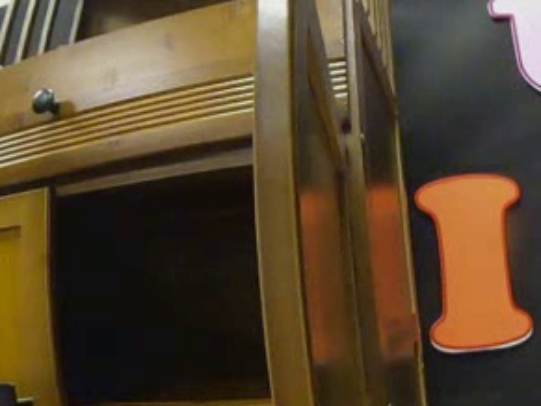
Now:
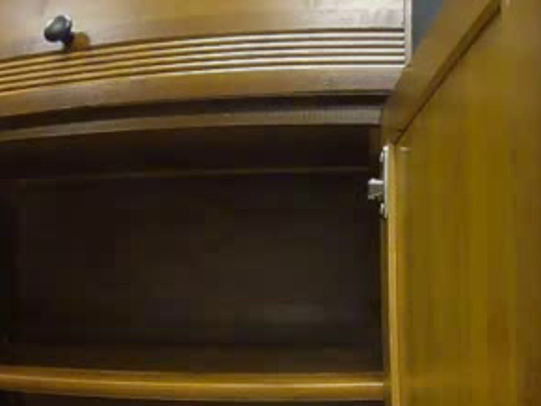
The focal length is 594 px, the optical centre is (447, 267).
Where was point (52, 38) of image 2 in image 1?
[40, 109]
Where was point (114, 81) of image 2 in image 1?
[99, 141]
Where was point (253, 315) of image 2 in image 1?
hidden
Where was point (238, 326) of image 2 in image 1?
hidden
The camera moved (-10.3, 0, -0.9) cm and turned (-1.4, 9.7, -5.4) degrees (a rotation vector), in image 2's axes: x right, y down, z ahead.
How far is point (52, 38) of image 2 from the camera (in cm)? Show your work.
Match in image 1: (40, 109)
Lens distortion: too large to triangulate
Estimated depth ≈ 38.8 cm
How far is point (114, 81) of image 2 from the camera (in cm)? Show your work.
Match in image 1: (99, 141)
Lens distortion: too large to triangulate
Estimated depth ≈ 40.9 cm
